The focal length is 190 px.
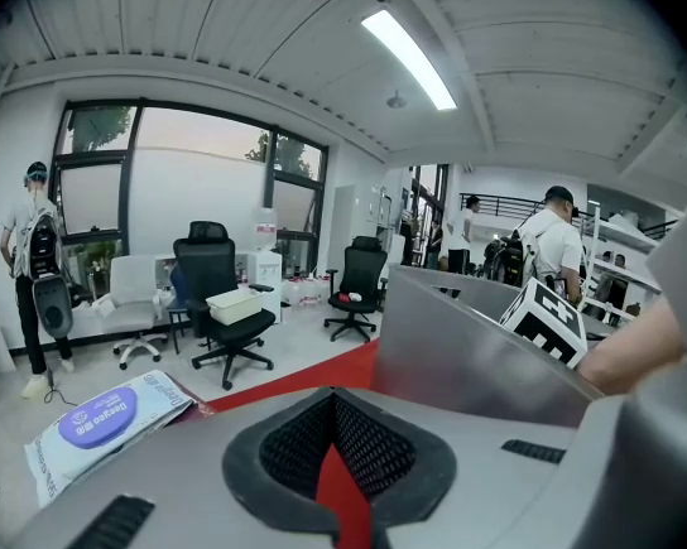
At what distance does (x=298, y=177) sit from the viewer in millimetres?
2644

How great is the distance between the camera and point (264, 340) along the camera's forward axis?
1773 millimetres

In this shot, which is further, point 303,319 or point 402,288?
point 303,319

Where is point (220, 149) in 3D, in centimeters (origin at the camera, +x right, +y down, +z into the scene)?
(-143.3, -154.9, 185.4)

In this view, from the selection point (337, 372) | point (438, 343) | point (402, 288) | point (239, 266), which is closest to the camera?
point (438, 343)

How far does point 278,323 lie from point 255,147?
230.7cm

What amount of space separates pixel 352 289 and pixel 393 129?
2.51 meters

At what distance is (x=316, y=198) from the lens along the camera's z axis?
298.3cm

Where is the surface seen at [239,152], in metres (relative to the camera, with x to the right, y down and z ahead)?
(-1.267, -1.578, 2.026)

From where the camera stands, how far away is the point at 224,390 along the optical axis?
1.04m

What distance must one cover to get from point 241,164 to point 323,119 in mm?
1264

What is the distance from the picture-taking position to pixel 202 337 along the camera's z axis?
1023mm

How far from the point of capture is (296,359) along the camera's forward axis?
1581 millimetres

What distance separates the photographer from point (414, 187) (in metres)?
4.84

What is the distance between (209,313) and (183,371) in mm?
547

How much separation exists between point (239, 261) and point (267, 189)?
1.05 meters

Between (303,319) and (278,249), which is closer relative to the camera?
(303,319)

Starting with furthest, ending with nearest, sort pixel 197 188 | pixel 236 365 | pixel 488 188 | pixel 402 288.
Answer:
pixel 488 188 → pixel 197 188 → pixel 236 365 → pixel 402 288

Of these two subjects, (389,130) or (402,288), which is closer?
(402,288)

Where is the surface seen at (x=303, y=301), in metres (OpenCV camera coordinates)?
(-0.548, 0.364, 2.580)

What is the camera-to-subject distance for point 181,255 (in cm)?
105.3

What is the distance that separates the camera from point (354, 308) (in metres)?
1.87

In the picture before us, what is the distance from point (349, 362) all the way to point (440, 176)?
22.324 ft
